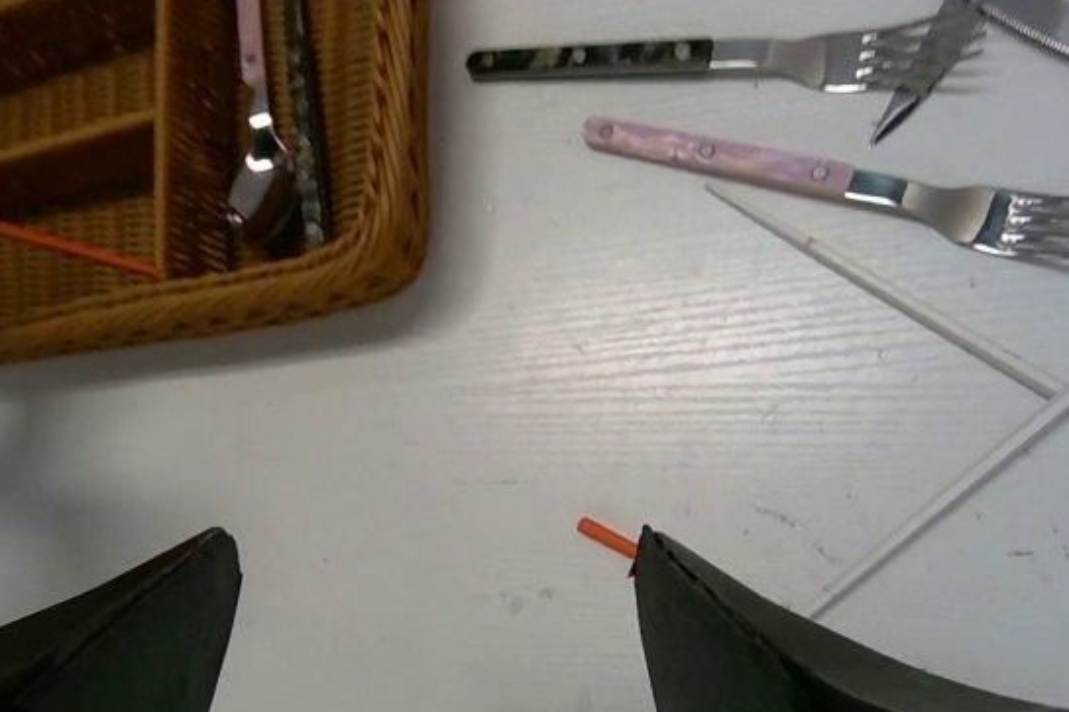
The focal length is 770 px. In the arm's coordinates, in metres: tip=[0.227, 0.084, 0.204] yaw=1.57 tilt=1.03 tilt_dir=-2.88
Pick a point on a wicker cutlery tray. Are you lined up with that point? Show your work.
Wicker cutlery tray: pixel (95, 132)
Spot straight below the gripper: (634, 538)
Error right in the image ≈ -0.256 m
Error up in the image ≈ 0.201 m
Image right, in the arm's axes = (cos(yaw), sin(yaw)) = (cos(1.57), sin(1.57)) = (0.001, 1.000)
Image up, in the arm's axes = (-sin(yaw), cos(yaw)) = (-1.000, 0.001)
Move = error right · image right + error up · image up = -0.256 · (0.001, 1.000) + 0.201 · (-1.000, 0.001) = (-0.201, -0.256) m
Goal = tip + move = (0.227, 0.084) + (-0.201, -0.256) = (0.026, -0.172) m
Distance to move = √((-0.201)² + (-0.256)²) = 0.325 m
Lined up (within 0.02 m)? 0.325 ≥ 0.02, so no
